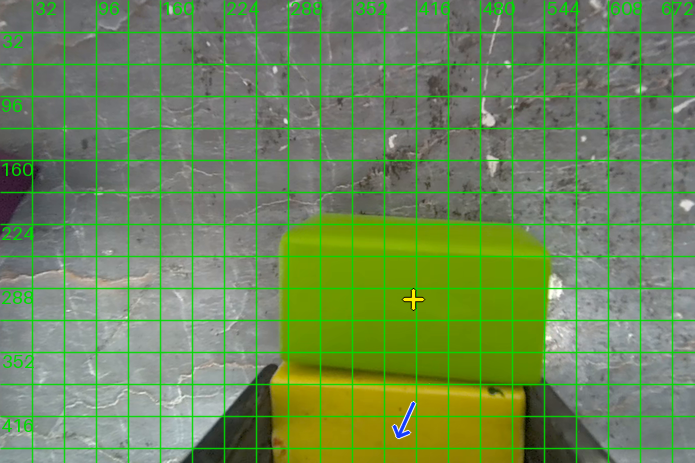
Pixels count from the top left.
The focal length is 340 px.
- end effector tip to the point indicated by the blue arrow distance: 0.020 metres.
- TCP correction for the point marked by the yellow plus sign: Right: 0.004 metres; up: 0.036 metres.
